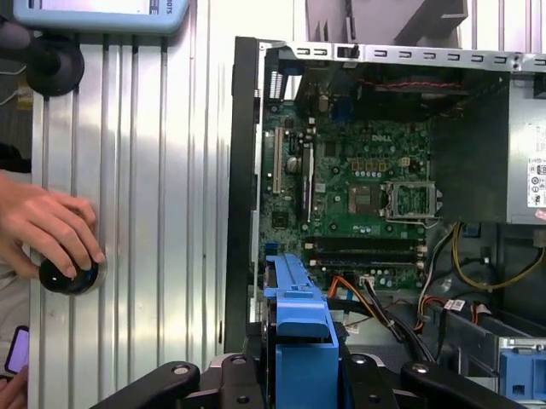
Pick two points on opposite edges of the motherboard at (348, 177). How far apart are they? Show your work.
Real size ≈ 20.3 cm
Opposite edges: (346, 275), (350, 122)
Size in the image = √((350 - 346)² + (275 - 122)²) = 153 px
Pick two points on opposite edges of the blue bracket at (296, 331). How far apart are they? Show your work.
Real size ≈ 2.1 cm
Opposite edges: (276, 334), (334, 328)
Size in the image = √((334 - 276)² + (334 - 328)²) = 58 px
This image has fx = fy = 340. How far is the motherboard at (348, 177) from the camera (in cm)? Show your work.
Depth = focal length × real size / size in the image = 340 × 20.3 / 153 = 45.1 cm
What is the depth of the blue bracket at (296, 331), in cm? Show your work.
Depth = focal length × real size / size in the image = 340 × 2.1 / 58 = 12.3 cm
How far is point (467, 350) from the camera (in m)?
0.352
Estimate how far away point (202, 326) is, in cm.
46.1
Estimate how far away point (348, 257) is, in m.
0.441
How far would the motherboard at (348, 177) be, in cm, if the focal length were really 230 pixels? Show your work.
Depth = focal length × real size / size in the image = 230 × 20.3 / 153 = 30.5 cm
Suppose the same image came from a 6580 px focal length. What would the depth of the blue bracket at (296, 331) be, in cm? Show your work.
Depth = focal length × real size / size in the image = 6580 × 2.1 / 58 = 238.2 cm
